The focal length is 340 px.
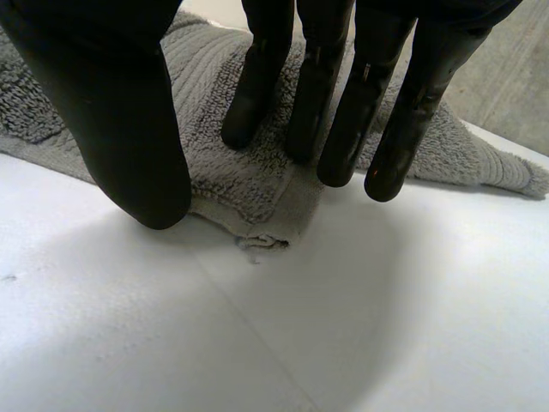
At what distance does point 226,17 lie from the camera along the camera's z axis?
2.468 ft

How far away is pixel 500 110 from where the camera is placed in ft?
1.613

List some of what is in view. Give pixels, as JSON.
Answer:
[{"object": "towel", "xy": [250, 188]}]

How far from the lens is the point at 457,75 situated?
52.5cm

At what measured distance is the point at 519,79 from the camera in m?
0.469

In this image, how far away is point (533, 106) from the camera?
18.25 inches

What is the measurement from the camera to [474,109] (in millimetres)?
515

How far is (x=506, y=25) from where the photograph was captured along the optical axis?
18.49 inches

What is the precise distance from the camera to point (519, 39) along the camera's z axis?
462 mm
